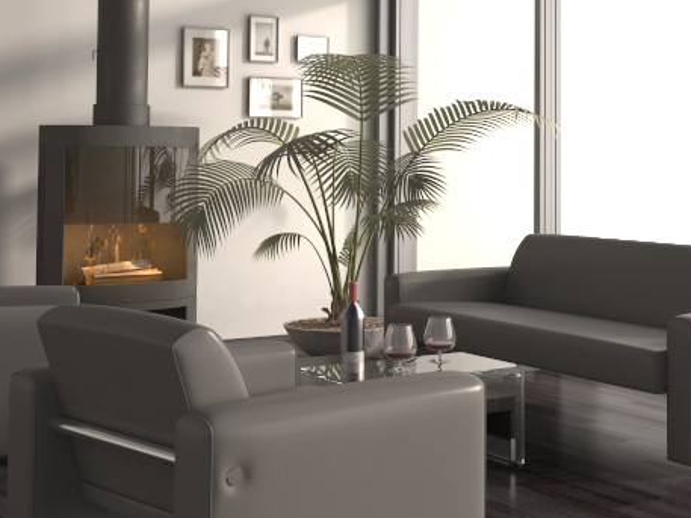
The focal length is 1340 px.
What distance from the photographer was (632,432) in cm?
532

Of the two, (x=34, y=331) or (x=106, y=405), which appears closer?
(x=106, y=405)

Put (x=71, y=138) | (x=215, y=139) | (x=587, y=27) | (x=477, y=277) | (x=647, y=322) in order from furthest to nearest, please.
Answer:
(x=587, y=27)
(x=215, y=139)
(x=71, y=138)
(x=477, y=277)
(x=647, y=322)

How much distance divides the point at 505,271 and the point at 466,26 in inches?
110

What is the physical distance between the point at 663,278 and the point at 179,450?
306 centimetres

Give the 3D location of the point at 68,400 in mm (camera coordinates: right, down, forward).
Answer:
(-689, 349, 3548)

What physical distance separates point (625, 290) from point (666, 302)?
27cm

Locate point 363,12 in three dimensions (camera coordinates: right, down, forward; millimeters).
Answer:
(109, -1560, 8442)

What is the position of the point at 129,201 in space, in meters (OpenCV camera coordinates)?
(-1.10, -0.30, 7.04)

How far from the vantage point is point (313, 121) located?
8.33m

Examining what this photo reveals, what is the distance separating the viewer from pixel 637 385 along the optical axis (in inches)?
186

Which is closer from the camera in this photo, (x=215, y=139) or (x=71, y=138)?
(x=71, y=138)

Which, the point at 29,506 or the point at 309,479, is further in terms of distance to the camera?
the point at 29,506

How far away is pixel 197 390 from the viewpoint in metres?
3.08

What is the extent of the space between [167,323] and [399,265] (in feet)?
17.8

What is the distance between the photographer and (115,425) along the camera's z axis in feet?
11.1

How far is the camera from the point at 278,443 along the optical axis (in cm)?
304

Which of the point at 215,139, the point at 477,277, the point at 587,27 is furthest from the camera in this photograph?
the point at 587,27

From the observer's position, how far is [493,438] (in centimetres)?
493

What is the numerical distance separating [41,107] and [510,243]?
3.29 metres

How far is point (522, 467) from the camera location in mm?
4780

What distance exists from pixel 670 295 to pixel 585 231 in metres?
3.97

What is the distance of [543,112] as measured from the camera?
23.4 ft
